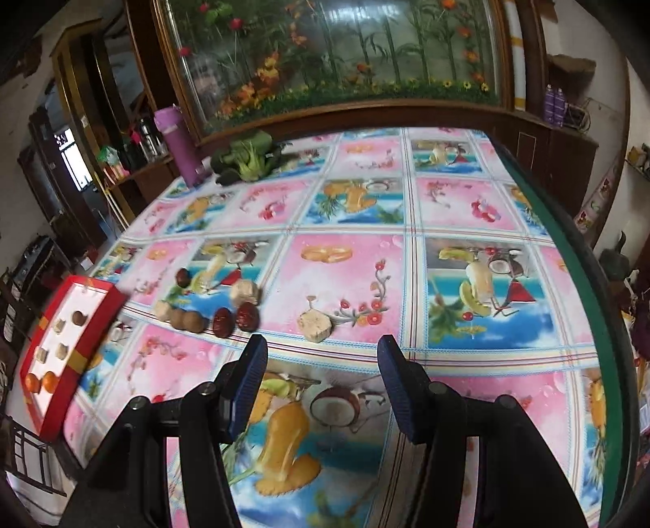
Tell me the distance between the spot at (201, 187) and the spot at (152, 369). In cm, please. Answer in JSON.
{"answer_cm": 44.6}
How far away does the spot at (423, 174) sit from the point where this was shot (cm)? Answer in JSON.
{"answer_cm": 34.1}
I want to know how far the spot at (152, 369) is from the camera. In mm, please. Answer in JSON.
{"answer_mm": 191}
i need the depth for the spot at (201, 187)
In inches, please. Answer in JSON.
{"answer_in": 19.9}
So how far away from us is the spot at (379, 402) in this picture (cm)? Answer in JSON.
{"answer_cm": 14.5}
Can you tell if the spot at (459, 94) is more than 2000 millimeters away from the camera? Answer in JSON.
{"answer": false}
